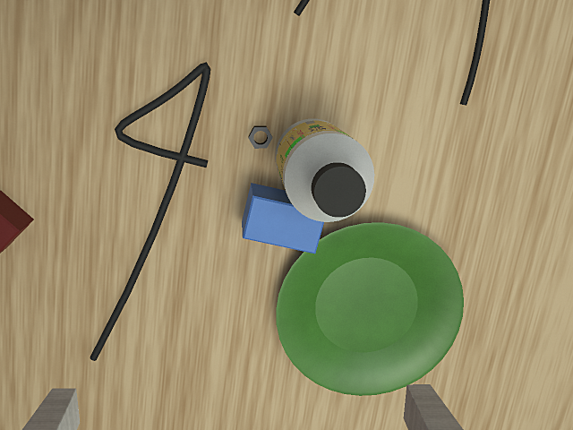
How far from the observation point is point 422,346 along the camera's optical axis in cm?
48.4

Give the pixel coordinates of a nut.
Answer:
(265, 142)

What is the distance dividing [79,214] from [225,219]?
0.379ft

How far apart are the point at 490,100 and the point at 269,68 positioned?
17.2cm

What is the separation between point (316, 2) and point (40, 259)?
293 mm

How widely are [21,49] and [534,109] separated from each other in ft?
1.277

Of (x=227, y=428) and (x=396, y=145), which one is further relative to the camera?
(x=227, y=428)

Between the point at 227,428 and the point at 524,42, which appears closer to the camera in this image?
the point at 524,42

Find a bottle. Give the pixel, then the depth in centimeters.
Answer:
(323, 170), 32.6 centimeters

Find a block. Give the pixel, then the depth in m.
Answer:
[278,220], 0.408 m

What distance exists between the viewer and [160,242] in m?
0.450

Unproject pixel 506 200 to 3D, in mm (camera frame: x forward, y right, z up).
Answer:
(467, 178, 12)

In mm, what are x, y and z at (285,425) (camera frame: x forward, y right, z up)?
(508, -1, -189)

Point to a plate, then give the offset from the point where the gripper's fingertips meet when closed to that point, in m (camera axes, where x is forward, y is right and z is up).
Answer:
(370, 309), offset (0.345, 0.080, -0.035)

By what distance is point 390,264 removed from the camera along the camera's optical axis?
0.469 m

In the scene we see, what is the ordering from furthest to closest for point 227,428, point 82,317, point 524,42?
point 227,428, point 82,317, point 524,42

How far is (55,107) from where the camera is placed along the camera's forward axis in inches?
16.32

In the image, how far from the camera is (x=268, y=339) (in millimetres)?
482

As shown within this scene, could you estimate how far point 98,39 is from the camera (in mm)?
404

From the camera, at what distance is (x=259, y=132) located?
434 mm

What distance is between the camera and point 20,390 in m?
0.475
